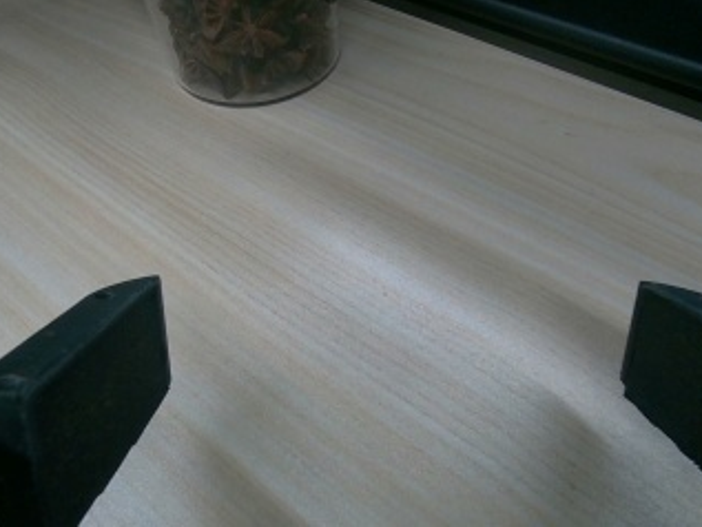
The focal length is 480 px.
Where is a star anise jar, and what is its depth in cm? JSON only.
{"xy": [255, 45], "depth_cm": 15.5}
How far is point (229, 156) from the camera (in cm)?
15.5
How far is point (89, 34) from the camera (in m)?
0.200
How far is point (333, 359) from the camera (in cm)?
11.4
